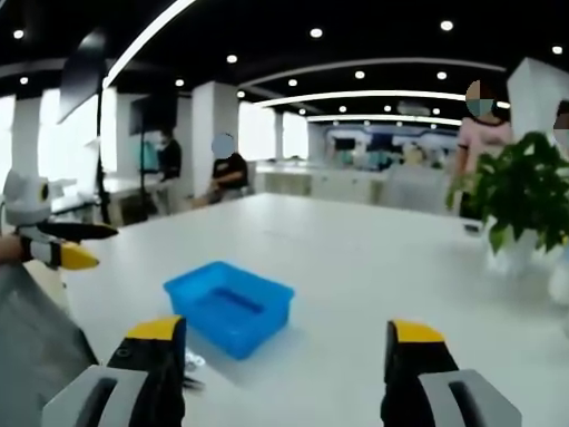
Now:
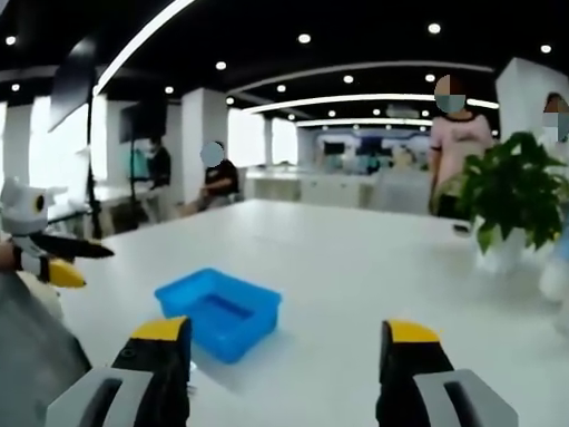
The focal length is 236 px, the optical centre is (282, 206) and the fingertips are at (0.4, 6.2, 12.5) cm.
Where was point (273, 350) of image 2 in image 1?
[283, 346]
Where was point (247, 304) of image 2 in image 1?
[259, 299]
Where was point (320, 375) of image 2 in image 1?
[328, 372]
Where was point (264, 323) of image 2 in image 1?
[275, 319]
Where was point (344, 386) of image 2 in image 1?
[351, 384]
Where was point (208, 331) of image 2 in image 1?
[219, 326]
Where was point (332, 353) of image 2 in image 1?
[341, 351]
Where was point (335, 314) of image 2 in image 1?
[345, 311]
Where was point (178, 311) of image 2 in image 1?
[188, 305]
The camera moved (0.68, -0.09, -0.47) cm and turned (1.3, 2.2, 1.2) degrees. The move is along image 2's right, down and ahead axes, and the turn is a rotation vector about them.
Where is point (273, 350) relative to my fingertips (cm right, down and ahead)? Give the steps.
In image 1: (283, 346)
Lens distortion: too large to triangulate
Estimated depth ≈ 27.5 cm
Right of the camera ≈ -1.2 cm
Down from the camera ≈ 19.4 cm
Offset = (right, down, depth) - fingertips = (-1.2, 19.4, 27.5) - (0.4, 6.2, 12.5) = (-1.6, 13.2, 15.0) cm
Between the fingers? no
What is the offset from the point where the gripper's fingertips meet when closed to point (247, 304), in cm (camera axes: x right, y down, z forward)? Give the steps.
In image 1: (259, 299)
Lens distortion: small
With the camera's turn undone = (259, 299) rotated by (-1.3, -2.2, -1.2) degrees = (252, 306)
Parallax in x = 252 - 247 = 5 px, too small to triangulate
Estimated depth ≈ 35.9 cm
Right of the camera ≈ -5.7 cm
Down from the camera ≈ 16.1 cm
Offset = (right, down, depth) - fingertips = (-5.7, 16.1, 35.9) - (0.4, 6.2, 12.5) = (-6.1, 9.9, 23.4) cm
Between the fingers? no
